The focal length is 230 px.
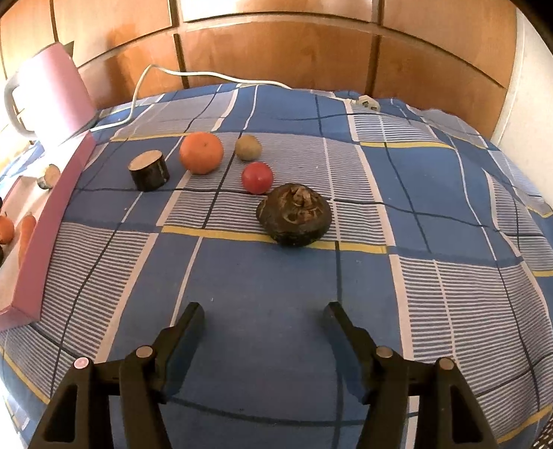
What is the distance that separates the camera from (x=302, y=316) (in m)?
0.115

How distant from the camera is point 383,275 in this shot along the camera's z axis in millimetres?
133

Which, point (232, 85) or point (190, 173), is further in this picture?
point (232, 85)

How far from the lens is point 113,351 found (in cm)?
8.9

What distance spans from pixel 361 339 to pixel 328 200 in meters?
0.121

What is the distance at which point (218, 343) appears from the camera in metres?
0.103

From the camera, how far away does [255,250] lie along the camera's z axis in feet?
0.473

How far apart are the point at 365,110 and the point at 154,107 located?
1.169ft

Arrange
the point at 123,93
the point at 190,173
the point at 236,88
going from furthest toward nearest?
1. the point at 123,93
2. the point at 236,88
3. the point at 190,173

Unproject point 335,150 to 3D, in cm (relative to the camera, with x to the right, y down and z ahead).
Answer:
(6.4, -7.9, 23.1)

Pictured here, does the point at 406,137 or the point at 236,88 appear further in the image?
the point at 236,88

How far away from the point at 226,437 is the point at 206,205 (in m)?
0.157

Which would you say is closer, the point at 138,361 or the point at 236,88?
the point at 138,361

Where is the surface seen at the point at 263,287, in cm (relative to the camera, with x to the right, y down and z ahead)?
(-0.8, 3.6, 12.7)

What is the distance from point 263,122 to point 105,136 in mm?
257

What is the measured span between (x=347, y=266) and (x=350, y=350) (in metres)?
0.070

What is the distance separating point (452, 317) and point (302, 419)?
114 mm

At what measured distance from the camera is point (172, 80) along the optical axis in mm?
392

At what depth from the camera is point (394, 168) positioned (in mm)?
217

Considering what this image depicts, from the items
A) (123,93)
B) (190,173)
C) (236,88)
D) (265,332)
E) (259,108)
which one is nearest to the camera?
(265,332)

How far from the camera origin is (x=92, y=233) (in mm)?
150

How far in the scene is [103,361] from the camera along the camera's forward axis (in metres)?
0.084

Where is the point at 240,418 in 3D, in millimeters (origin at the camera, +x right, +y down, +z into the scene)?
(-15, 88, 76)
